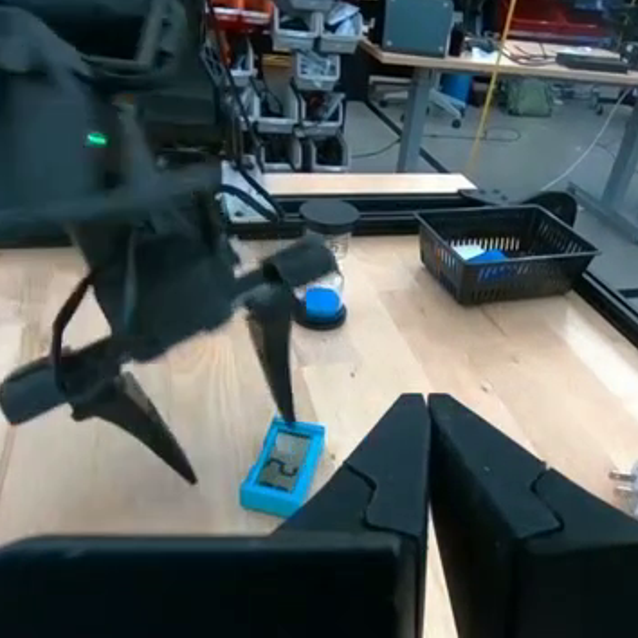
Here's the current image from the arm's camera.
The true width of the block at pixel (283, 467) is 36 mm.
